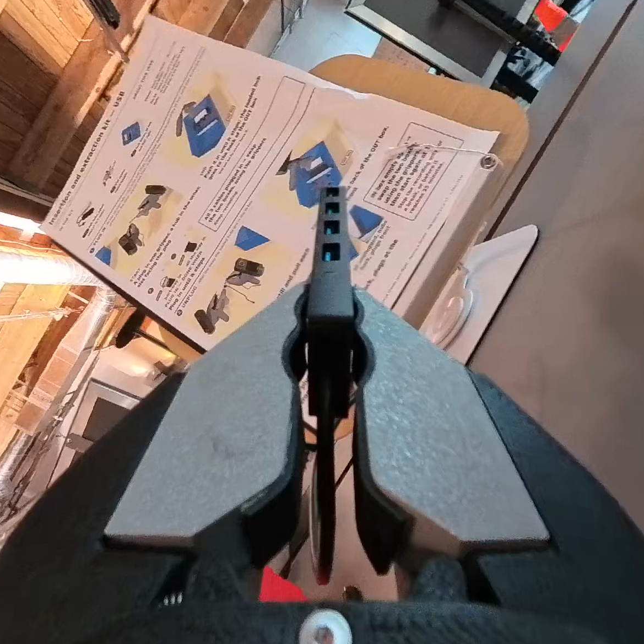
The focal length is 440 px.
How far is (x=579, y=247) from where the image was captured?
13.35 inches

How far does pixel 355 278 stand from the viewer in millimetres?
376

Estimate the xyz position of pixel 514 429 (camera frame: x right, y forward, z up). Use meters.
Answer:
(0.036, 0.081, -0.020)

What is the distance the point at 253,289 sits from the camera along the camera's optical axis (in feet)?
1.34

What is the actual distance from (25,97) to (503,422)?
4.57m

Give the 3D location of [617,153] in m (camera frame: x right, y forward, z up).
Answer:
(0.244, 0.362, 0.138)

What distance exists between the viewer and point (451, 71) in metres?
0.84

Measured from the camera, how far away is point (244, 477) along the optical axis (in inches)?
2.85

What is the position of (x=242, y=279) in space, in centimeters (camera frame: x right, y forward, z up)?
(-7.3, 41.6, 3.9)

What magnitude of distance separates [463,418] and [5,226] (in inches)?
176.09

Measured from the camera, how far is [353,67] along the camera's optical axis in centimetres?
44.0

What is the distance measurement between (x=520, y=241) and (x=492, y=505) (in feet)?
1.37

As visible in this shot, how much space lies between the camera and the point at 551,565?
60mm

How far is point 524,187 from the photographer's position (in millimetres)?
517

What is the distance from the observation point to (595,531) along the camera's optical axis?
0.06m
